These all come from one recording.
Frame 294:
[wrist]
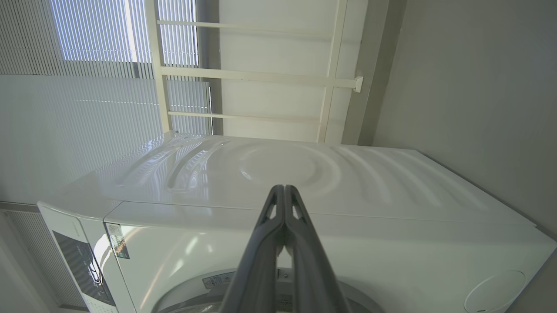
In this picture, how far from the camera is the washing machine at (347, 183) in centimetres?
41.1 centimetres
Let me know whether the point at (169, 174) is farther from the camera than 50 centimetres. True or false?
False
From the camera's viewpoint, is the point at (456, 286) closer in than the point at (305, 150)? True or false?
True
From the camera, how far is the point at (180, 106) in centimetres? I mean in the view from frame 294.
98.6 centimetres
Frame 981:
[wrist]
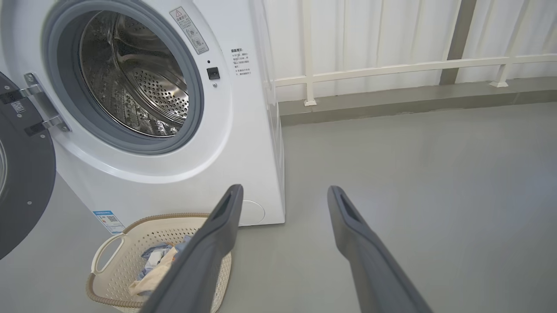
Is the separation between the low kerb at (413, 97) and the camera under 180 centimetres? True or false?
True
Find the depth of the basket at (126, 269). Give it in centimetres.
51.0 centimetres
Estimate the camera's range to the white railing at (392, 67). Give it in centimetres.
117.0 centimetres
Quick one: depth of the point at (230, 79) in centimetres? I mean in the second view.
41.7 centimetres
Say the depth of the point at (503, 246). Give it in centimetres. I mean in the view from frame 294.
27.7 centimetres
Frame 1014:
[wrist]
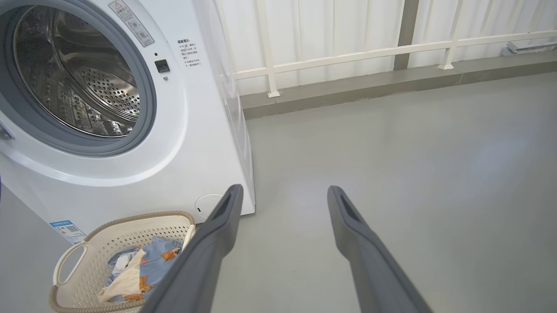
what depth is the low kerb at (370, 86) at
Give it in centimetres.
124.1 centimetres
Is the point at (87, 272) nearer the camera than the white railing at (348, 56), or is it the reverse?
The point at (87, 272)
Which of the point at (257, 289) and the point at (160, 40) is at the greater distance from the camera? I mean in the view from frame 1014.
The point at (257, 289)
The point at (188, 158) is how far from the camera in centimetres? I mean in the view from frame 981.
52.7 centimetres
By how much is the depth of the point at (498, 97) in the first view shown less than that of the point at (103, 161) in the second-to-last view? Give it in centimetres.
7.8 centimetres
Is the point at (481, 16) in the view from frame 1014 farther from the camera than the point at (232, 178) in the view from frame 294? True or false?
True
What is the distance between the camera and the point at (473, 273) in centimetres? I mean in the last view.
44.6 centimetres
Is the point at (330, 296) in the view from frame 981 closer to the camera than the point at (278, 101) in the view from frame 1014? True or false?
True
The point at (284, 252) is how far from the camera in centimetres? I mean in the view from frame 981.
57.4 centimetres
